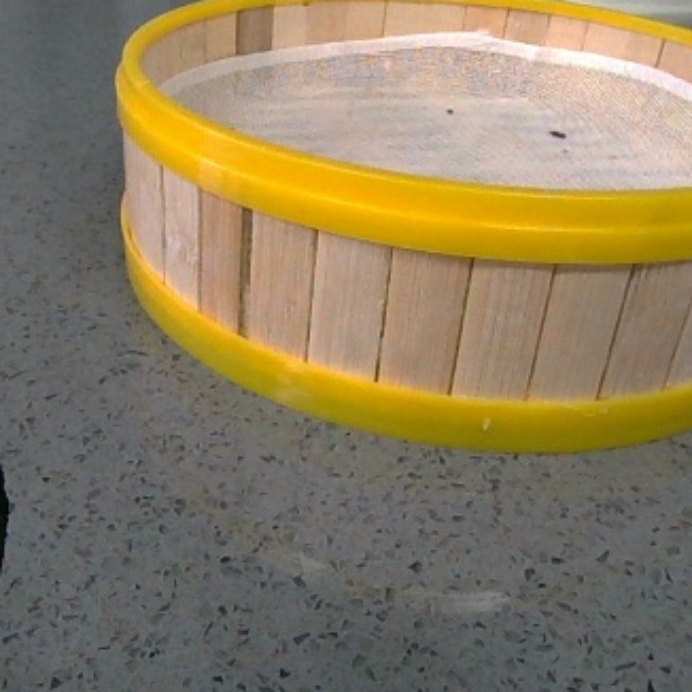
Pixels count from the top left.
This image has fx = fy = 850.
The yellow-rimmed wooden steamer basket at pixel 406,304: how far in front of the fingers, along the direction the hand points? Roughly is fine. 3 in
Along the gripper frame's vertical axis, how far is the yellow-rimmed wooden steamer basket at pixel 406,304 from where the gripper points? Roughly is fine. Down: 1 in
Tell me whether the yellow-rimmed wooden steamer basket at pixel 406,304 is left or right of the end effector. Right
